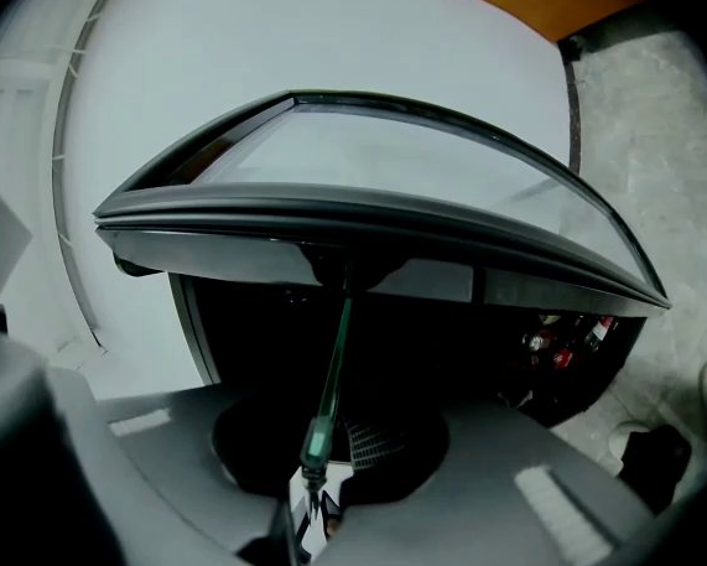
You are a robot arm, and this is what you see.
Query: Does the surface at (188, 305) or the surface at (291, 269) sit farther from the camera? Answer in JSON.
Result: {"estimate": "surface at (188, 305)"}
Query: Does the surface at (453, 219) or the surface at (209, 151) sit farther from the camera? Answer in JSON.
Result: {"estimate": "surface at (209, 151)"}
Query: Does the surface at (422, 274) or the surface at (251, 114) sit farther from the camera? Answer in JSON.
Result: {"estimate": "surface at (251, 114)"}
Query: what depth is the surface at (308, 283) at
Report lengths in m. Answer in JSON.
Result: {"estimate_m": 0.097}
Query: Distance between the surface at (308, 283) and the surface at (453, 219) please
Report lengths in m. Answer in JSON.
Result: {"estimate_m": 0.075}
Query: How far is it from the surface at (291, 269) over to the surface at (422, 274) in m? Answer in JSON.
Result: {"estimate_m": 0.068}
